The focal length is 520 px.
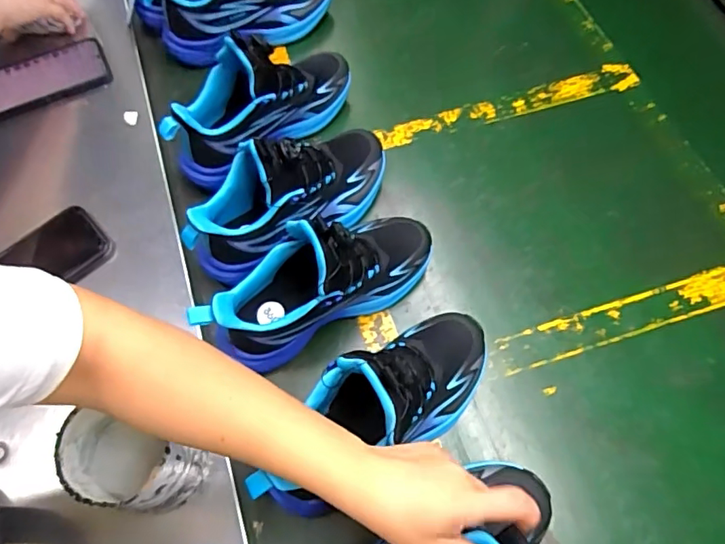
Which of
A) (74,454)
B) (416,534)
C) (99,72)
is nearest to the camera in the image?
(416,534)

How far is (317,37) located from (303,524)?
617 millimetres

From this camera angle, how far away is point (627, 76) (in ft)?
2.27

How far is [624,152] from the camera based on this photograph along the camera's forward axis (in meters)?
0.64

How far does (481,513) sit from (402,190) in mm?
385

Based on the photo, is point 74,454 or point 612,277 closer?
point 74,454

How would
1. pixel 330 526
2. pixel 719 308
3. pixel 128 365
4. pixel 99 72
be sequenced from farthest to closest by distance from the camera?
pixel 99 72 → pixel 719 308 → pixel 330 526 → pixel 128 365

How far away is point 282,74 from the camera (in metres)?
0.58

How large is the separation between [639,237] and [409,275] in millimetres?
267

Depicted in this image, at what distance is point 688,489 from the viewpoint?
1.612 ft

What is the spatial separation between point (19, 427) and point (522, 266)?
53.6cm

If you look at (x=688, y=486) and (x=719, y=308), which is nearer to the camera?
(x=688, y=486)

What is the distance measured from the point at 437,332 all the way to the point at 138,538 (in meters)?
0.38

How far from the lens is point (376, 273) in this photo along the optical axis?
49.6 cm

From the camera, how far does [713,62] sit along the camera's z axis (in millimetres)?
781

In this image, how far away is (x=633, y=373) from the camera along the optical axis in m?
0.53

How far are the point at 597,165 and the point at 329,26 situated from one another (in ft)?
1.33

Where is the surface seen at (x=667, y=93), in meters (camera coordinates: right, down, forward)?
(0.457, -0.268, 0.820)

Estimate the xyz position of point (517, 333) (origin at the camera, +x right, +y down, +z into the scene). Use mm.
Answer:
(158, 63, 547)

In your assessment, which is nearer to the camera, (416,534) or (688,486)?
(416,534)

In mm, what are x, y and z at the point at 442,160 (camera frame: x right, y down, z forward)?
(95, -135, 637)

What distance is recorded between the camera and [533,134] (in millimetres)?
661

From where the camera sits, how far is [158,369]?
0.29 metres
